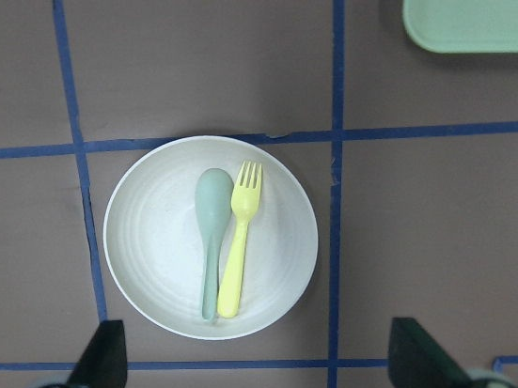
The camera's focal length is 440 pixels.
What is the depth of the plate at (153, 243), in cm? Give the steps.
Physical size ≈ 19.8 cm
Opposite edges: (103, 238), (317, 238)
Size in the image = 317 − 103 = 214 px
Distance from the camera = focal length × physical size ÷ size in the image = 440 × 19.8 ÷ 214 = 40.7 cm
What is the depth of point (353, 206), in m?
0.419
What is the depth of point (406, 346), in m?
0.131
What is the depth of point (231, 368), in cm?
47.5
